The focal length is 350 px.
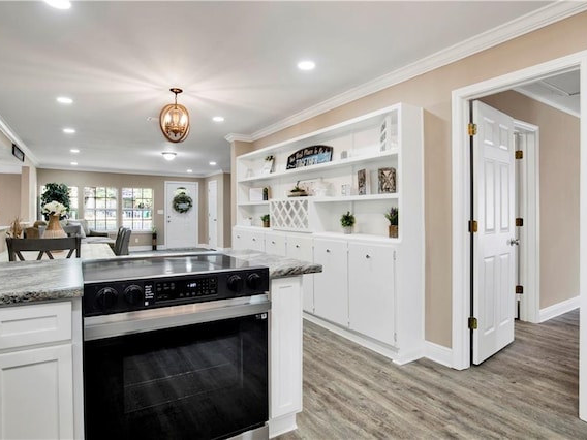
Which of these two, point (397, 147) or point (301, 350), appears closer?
point (301, 350)

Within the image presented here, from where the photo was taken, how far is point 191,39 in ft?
8.49

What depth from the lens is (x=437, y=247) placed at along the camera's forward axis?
2.86m

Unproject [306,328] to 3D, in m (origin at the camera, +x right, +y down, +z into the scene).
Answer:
(0.14, 1.14, 3.64)

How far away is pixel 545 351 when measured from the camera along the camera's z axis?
3.00 metres

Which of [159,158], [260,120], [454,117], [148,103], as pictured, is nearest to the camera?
[454,117]

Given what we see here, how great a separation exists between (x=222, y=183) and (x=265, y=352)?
30.7 ft

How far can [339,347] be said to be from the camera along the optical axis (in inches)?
122

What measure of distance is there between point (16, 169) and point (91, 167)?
172 centimetres

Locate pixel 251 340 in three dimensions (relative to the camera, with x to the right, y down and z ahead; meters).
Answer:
(-0.20, 0.58, 1.68)

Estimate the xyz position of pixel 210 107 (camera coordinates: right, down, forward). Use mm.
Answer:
(-1014, -1369, 4269)

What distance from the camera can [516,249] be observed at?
12.6 feet

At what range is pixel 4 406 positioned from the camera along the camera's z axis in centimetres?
125

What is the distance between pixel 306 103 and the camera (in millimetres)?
4154

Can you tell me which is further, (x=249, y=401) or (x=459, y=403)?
(x=459, y=403)

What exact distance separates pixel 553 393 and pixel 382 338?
117 centimetres

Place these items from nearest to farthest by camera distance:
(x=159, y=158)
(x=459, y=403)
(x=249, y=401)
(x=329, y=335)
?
(x=249, y=401)
(x=459, y=403)
(x=329, y=335)
(x=159, y=158)

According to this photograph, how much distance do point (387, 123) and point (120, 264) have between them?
7.85 ft

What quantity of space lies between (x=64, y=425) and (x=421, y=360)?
2469mm

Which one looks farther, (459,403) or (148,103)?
(148,103)

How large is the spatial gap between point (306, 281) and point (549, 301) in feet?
9.20

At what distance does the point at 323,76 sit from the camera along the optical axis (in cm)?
331

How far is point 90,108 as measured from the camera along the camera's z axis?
4351 mm
